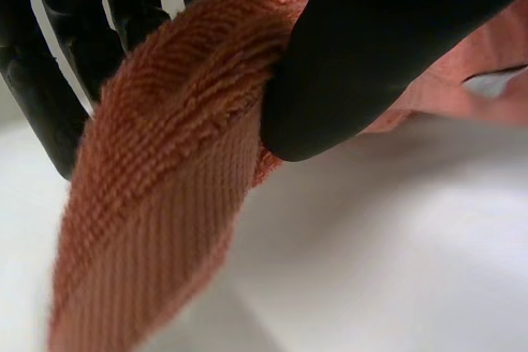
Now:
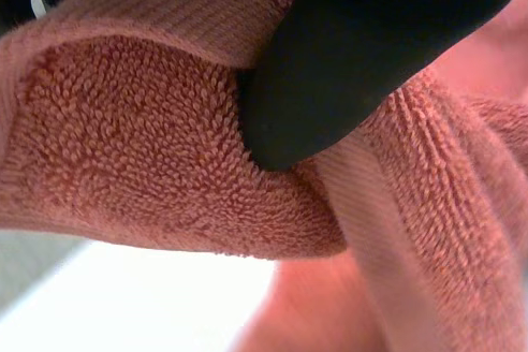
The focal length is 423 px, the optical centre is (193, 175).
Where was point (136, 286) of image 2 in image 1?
[29, 169]
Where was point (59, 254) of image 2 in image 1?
out of view
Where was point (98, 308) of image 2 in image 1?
out of view
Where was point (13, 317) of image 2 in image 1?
out of view
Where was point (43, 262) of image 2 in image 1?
out of view
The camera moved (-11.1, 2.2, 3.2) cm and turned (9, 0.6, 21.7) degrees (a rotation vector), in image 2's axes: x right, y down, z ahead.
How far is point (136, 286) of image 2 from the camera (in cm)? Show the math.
Match in image 1: (29, 169)
Lens distortion: small
With the camera's turn undone = (29, 169) rotated by (-9, -0.6, -21.7) degrees = (43, 298)
Shift in x = 43 - 136 = -93 px
Pixels from centre = 43 - 193 = -150 px
Depth = (focal length · move right - pixels from centre · move ahead) / shift = (423 · (-11.1) - (-150) · 3.2) / (-93) = (-4695.3 - (-480)) / (-93) = -4215.3 / (-93) = 45.3 cm
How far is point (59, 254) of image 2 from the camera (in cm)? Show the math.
Match in image 1: out of view, so can't triangulate
Depth ≈ 65.0 cm
